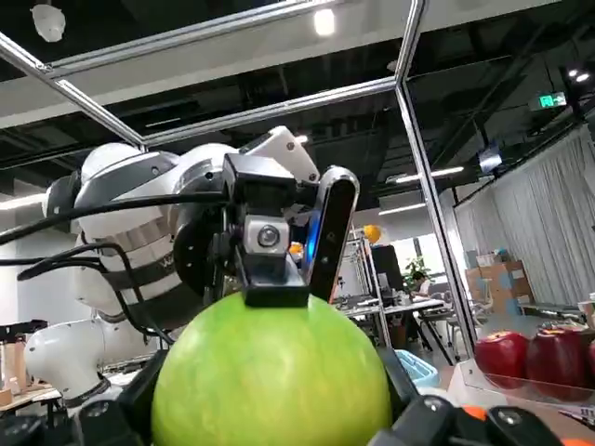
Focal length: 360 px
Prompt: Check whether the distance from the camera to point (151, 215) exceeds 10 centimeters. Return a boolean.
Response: True

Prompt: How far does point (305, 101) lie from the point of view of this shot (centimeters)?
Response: Depth: 154.5 centimeters.

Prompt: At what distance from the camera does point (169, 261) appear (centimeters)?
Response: The camera is 26.0 centimeters from point (169, 261).

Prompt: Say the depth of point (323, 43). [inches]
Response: About 104.5 inches.

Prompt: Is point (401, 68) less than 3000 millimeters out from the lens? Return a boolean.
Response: True

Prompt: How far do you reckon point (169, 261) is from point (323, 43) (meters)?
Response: ~2.773 meters

